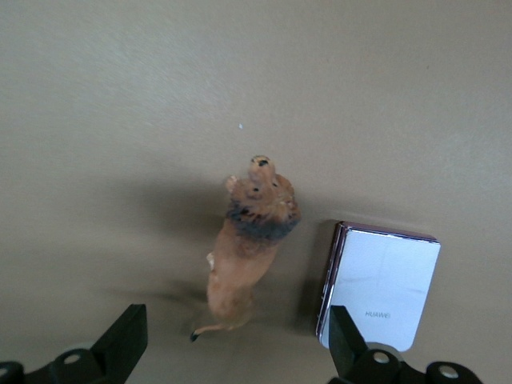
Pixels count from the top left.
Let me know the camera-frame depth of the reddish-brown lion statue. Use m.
0.154 metres

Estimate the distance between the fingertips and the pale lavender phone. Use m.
0.104 metres

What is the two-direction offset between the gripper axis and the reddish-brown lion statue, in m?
right: 0.005 metres, then up: 0.034 metres

